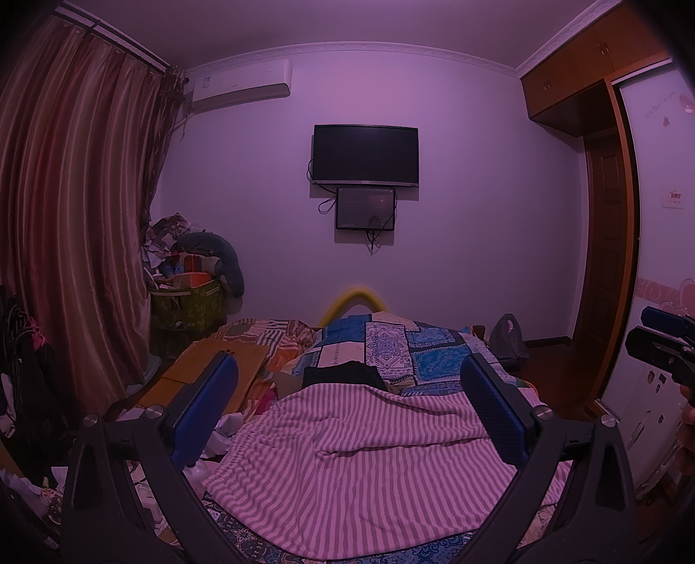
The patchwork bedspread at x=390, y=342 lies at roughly 3ft from the camera.
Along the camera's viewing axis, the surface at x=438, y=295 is 6ft out.
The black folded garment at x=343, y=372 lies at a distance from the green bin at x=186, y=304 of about 4ft.
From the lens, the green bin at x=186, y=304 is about 5ft away.
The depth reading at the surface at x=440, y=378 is 2ft.
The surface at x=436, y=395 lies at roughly 2ft from the camera.
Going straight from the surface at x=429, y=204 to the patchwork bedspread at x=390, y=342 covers 4ft.
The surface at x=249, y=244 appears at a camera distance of 6ft.
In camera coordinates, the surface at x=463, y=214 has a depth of 6ft.
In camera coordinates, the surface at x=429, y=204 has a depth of 6ft.
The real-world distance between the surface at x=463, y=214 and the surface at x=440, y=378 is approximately 5ft.
